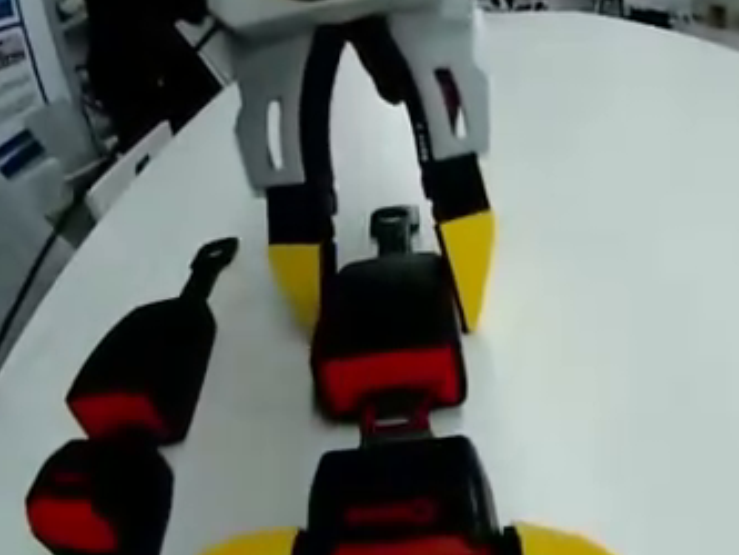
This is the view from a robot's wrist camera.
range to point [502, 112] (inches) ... 16.7
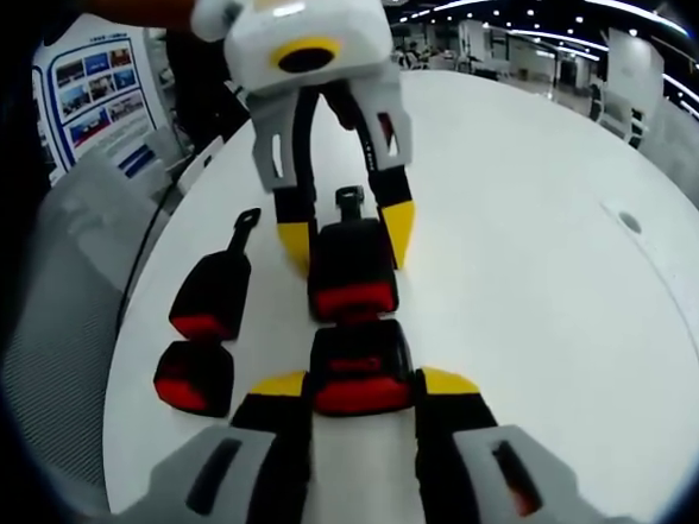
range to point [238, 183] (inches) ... 13.1
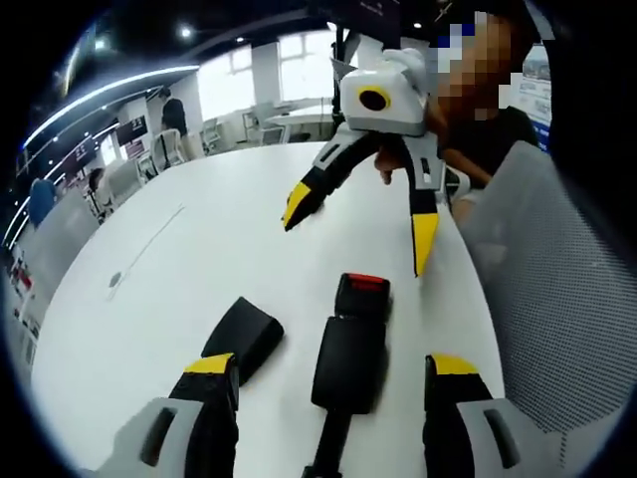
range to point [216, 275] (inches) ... 10.1
